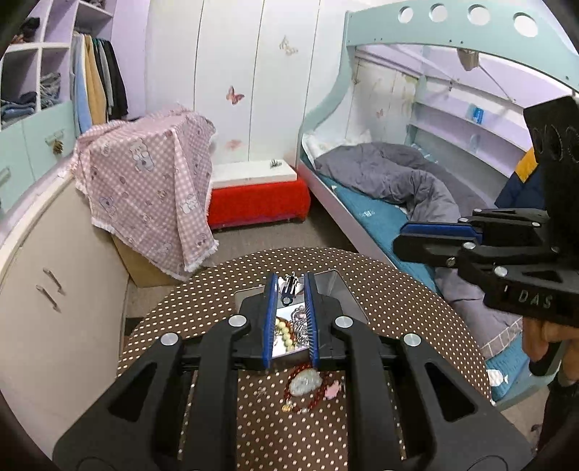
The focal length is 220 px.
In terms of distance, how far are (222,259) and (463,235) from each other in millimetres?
1328

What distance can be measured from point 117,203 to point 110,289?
0.410 metres

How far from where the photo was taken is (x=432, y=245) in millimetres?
111

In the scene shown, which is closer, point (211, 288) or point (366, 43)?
point (211, 288)

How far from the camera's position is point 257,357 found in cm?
6.4

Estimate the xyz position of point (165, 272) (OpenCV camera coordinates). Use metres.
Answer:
(-0.620, 0.239, 0.964)

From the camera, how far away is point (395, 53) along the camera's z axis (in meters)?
1.306

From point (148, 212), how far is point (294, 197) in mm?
947

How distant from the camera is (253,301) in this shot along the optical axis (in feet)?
0.305

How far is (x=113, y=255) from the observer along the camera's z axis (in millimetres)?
845

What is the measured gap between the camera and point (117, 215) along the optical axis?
75.6cm

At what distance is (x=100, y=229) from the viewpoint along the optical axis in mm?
737

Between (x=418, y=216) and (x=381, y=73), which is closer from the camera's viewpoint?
(x=418, y=216)

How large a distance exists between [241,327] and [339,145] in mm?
1680

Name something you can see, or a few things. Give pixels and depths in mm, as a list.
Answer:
- small silvery clip [288, 286]: 132 mm
- metal tin [340, 286]: 278 mm

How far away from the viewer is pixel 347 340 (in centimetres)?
7.0

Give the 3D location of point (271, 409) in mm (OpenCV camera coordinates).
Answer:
(-22, 216, 194)

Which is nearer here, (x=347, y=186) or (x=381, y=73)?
(x=347, y=186)
